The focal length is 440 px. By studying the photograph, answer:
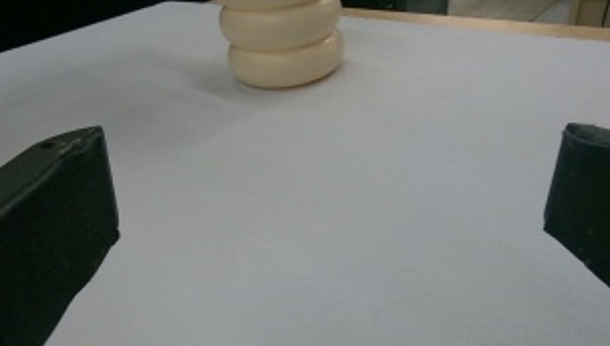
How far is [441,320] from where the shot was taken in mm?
165

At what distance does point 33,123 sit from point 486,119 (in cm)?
35.8

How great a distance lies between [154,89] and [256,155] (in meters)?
0.173

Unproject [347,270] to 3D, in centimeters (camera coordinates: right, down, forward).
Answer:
(1.8, 4.2, 19.2)

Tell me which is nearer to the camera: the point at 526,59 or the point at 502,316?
the point at 502,316

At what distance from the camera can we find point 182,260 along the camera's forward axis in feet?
0.688

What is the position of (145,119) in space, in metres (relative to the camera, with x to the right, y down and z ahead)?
(-0.127, -0.043, 0.345)

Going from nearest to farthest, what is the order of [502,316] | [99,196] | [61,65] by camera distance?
1. [99,196]
2. [502,316]
3. [61,65]

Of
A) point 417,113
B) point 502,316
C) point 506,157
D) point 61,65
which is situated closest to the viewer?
point 502,316

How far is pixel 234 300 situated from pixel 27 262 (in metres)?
0.128

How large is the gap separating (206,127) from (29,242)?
0.858 ft

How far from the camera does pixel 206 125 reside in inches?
12.71

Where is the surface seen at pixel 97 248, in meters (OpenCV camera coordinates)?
(-0.040, 0.015, 0.085)

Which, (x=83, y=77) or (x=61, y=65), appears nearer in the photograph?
(x=83, y=77)

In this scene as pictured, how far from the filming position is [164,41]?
1.752 feet

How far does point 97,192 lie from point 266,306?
11.2cm

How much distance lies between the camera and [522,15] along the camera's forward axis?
104.72 inches

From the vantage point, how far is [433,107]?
0.996ft

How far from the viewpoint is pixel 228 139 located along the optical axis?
11.87 inches

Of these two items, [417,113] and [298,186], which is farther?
[417,113]

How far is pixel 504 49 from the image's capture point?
1.238 feet

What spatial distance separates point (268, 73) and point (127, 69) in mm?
193

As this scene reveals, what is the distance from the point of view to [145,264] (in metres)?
0.210
